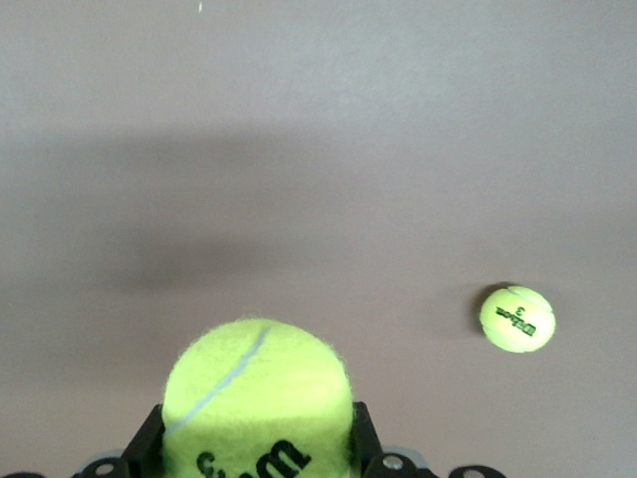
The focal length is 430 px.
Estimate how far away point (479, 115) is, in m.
0.403
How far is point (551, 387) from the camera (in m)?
0.511
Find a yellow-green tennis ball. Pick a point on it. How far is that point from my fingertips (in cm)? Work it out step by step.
Where the fingertips would meet: at (260, 420), depth ≈ 16.4 cm
Yellow-green tennis ball: at (257, 412), depth ≈ 11.4 cm
Ahead = object depth - fingertip depth = 11.4 - 16.4 = -5.0 cm
Right of the fingertips ≈ 0.3 cm
Down from the fingertips ≈ -2.0 cm
Straight-line distance = √(ahead² + right² + down²) = √((-5.0)² + 0.3² + (-2.0)²) = 5.4 cm
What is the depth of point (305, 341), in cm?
13.4
